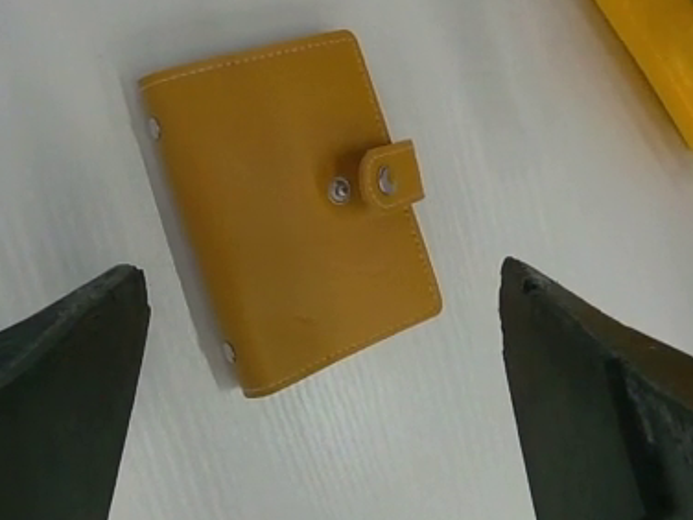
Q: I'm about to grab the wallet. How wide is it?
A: 7.9 centimetres
